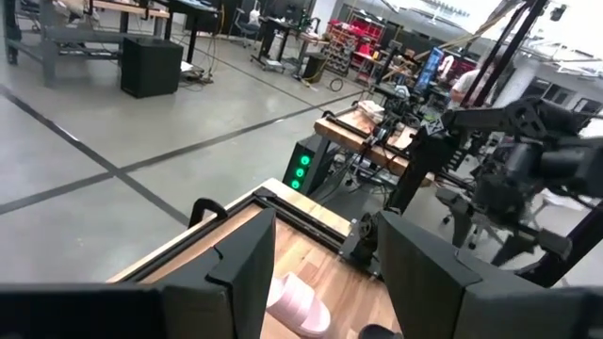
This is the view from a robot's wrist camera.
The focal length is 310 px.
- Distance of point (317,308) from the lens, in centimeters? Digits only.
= 66.4
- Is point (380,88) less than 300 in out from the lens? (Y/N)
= Y
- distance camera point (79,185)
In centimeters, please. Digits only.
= 198.2
